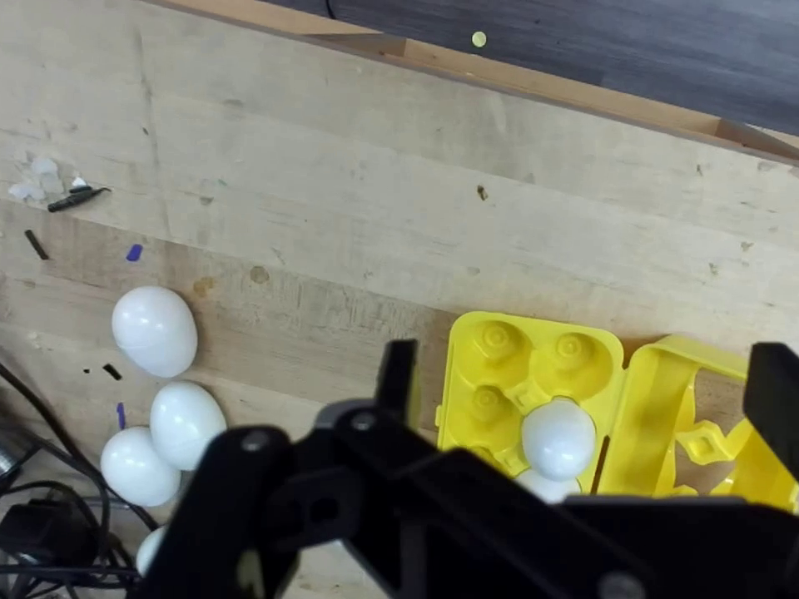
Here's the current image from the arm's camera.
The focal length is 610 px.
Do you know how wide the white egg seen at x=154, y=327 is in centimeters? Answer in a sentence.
The white egg seen at x=154, y=327 is approximately 5.8cm in width.
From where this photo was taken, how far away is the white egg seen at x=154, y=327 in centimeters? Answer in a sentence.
The white egg seen at x=154, y=327 sits 37.2cm from the camera.
